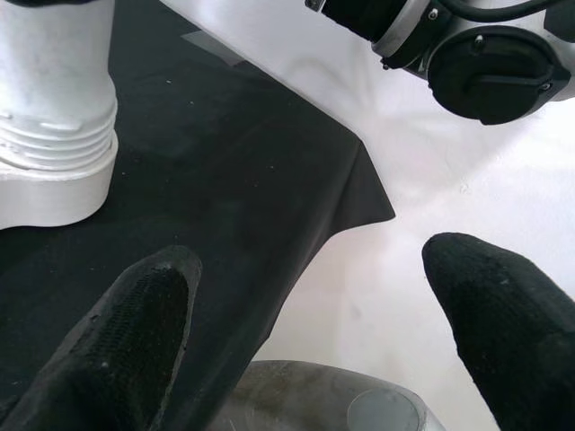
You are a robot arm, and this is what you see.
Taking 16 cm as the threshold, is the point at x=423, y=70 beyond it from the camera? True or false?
true

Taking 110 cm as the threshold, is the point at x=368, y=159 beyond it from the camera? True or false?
false

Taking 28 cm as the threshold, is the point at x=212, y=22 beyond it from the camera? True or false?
true

